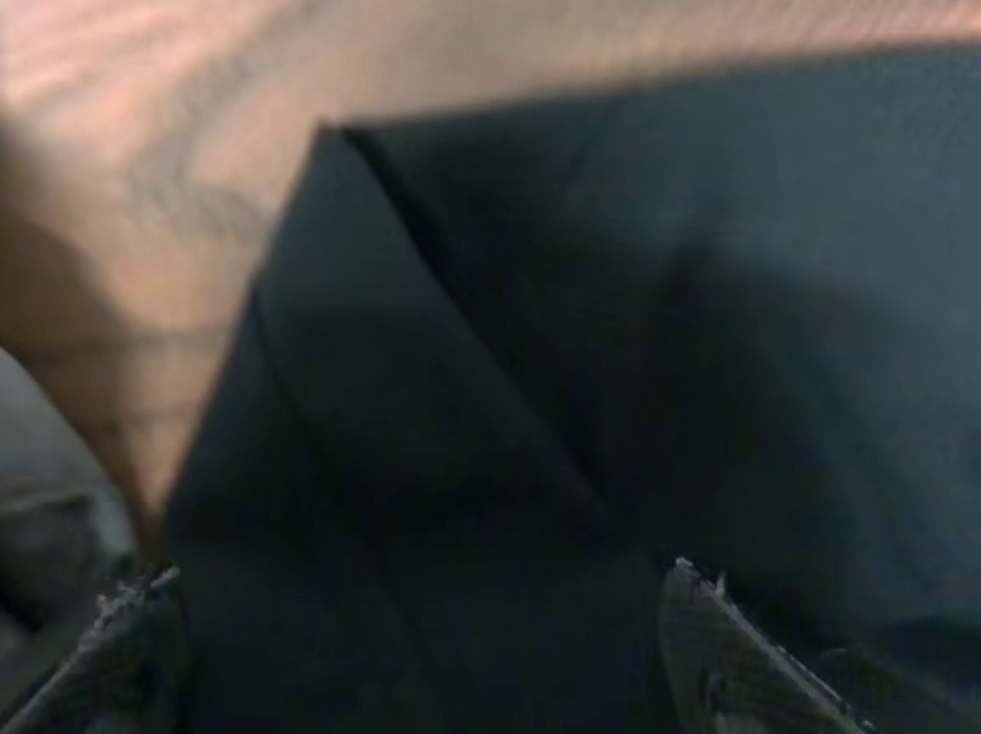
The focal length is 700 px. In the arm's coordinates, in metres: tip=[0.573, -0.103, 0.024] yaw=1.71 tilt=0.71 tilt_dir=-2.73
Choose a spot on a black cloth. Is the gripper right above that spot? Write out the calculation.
Black cloth: pixel (670, 318)
Going straight down, the gripper lands at: (458, 576)
Offset right in the picture ≈ 0.038 m
Offset up in the picture ≈ 0.044 m
Picture right, in the arm's axes = (cos(yaw), sin(yaw)) = (cos(1.71), sin(1.71)) = (-0.139, 0.990)
Picture up, in the arm's axes = (-sin(yaw), cos(yaw)) = (-0.990, -0.139)
Move = offset right * picture right + offset up * picture up = 0.038 * (-0.139, 0.990) + 0.044 * (-0.990, -0.139) = (-0.049, 0.032) m
New position = tip + move = (0.573, -0.103) + (-0.049, 0.032) = (0.524, -0.071) m
Length of the move = sqrt((-0.049)^2 + 0.032^2) = 0.059 m
Lined up (within 0.02 m)? 0.059 >= 0.02, so no
